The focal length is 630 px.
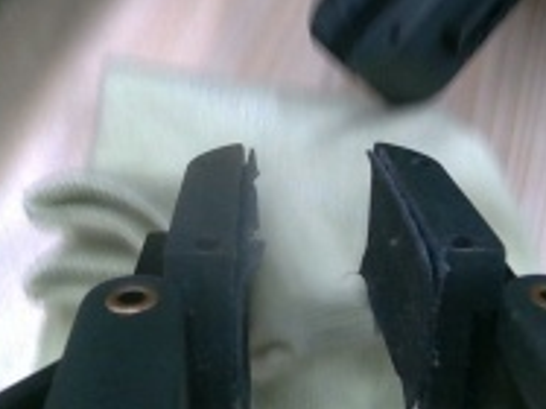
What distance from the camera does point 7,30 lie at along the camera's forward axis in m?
0.162

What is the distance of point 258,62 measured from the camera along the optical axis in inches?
6.89

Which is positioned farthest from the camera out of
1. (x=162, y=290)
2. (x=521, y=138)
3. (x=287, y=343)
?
(x=521, y=138)

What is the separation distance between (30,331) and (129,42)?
83 millimetres

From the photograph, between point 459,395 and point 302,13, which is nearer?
point 459,395

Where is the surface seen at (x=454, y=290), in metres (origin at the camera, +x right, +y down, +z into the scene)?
(0.018, 0.009, 0.066)

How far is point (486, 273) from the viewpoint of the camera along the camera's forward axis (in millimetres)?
67

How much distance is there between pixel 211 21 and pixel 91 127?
1.97 inches

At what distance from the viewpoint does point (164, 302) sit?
6.4cm

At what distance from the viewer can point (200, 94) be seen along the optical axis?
144 millimetres

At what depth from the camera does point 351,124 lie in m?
0.154

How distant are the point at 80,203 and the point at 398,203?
6.8cm

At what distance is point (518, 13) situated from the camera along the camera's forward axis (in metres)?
0.210

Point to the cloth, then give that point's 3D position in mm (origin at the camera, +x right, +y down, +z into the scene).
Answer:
(302, 290), at (5, 15, 117)

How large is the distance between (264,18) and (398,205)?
12.0 cm

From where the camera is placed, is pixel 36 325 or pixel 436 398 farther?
pixel 36 325

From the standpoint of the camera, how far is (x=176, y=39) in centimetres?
17.3

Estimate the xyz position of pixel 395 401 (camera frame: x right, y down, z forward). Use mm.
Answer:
(21, 34, 112)
